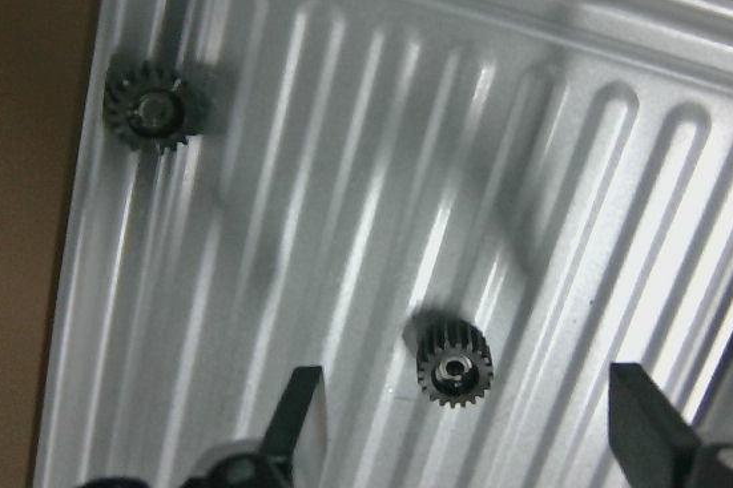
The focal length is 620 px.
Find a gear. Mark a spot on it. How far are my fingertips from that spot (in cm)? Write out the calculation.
Where the fingertips would meet: pixel (464, 391), depth ≈ 16.0 cm
Gear: pixel (452, 355), depth ≈ 17.3 cm
Forward = object depth - fingertip depth = 17.3 - 16.0 = 1.3 cm
Right of the fingertips ≈ -0.2 cm
Down from the fingertips ≈ -0.5 cm
Straight-line distance = √(forward² + right² + down²) = √(1.3² + (-0.2)² + (-0.5)²) = 1.4 cm
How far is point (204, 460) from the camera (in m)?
0.188
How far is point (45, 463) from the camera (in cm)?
18.1
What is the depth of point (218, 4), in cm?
15.9
